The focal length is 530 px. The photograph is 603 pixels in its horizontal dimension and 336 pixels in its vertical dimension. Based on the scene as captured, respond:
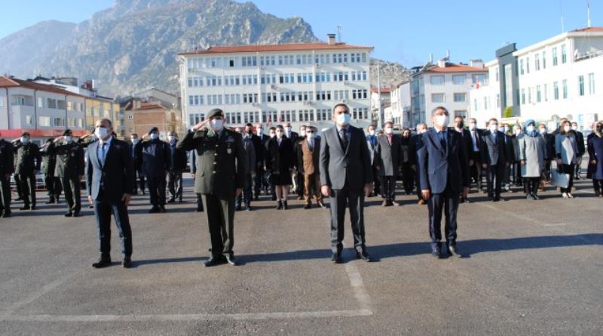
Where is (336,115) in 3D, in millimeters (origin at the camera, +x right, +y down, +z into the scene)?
(507, -753, 7734)

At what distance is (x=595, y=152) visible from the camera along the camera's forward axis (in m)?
13.9

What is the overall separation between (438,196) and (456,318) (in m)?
2.95

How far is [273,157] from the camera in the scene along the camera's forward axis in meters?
14.2

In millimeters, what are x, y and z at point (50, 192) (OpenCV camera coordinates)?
(-7841, 752, 16672)

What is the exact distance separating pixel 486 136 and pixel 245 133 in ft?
21.7

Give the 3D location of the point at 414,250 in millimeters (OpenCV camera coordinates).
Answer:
(1700, 1231, 8008)

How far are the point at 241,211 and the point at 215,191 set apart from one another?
20.5 ft

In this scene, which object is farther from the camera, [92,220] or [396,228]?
[92,220]

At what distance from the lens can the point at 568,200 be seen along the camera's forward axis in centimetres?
1322

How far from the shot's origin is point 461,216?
37.1 ft

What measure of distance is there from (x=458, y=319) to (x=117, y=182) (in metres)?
5.09

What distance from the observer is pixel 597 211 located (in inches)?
444

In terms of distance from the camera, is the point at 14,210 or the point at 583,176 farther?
the point at 583,176

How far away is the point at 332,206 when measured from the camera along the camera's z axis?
25.3 ft

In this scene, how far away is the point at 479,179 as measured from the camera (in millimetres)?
16234

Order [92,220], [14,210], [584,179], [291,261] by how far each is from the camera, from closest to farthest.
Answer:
[291,261]
[92,220]
[14,210]
[584,179]

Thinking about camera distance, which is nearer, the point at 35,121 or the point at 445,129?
the point at 445,129

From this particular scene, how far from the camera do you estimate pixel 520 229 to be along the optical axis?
9375 mm

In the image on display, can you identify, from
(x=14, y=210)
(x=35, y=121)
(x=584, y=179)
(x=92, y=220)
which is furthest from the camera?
(x=35, y=121)

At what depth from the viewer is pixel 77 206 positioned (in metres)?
13.3

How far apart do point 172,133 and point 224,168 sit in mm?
10014

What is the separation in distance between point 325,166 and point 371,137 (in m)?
8.30
